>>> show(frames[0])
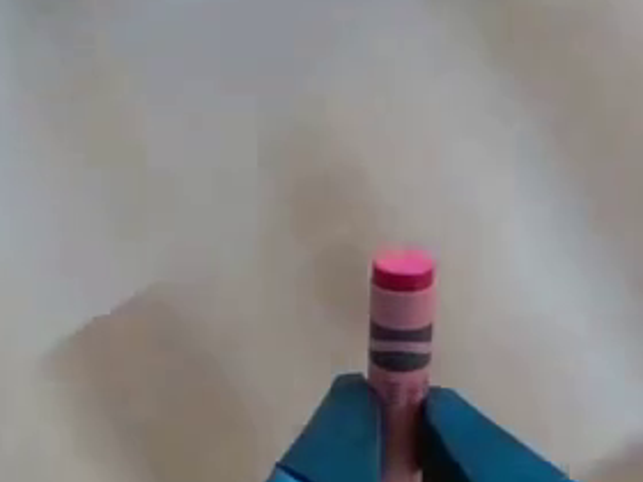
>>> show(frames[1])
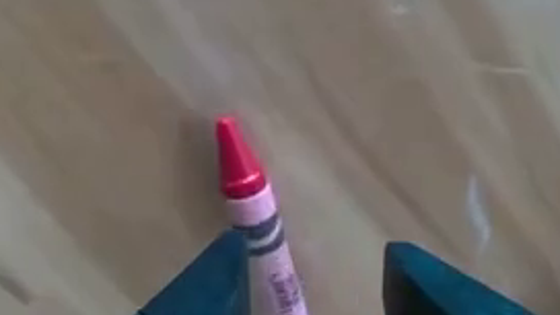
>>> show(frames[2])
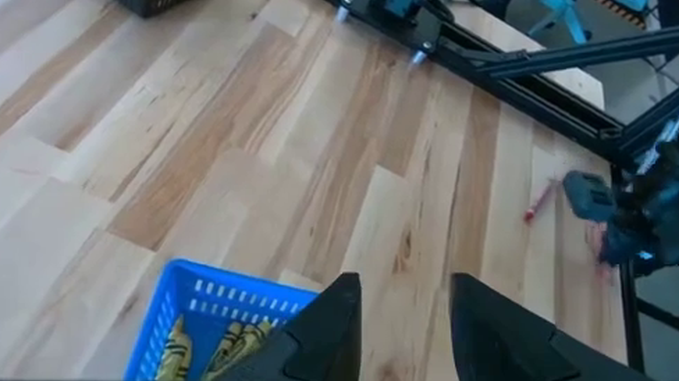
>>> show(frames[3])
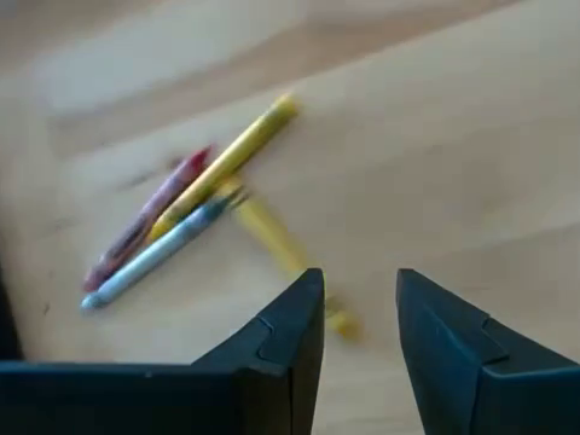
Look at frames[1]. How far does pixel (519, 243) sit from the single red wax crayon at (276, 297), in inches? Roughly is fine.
2 inches.
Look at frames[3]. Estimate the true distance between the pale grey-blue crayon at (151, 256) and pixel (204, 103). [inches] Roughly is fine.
3 inches.
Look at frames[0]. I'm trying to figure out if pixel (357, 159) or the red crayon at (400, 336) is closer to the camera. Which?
The red crayon at (400, 336).
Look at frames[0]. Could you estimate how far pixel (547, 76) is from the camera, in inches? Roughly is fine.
8 inches.
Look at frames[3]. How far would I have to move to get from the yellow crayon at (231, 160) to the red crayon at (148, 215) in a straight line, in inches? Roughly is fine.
2 inches.
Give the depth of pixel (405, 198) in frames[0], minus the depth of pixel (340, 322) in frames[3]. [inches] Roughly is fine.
1 inch.
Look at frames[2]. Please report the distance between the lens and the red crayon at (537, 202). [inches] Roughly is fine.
20 inches.
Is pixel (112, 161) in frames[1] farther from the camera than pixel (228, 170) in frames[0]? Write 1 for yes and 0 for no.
0
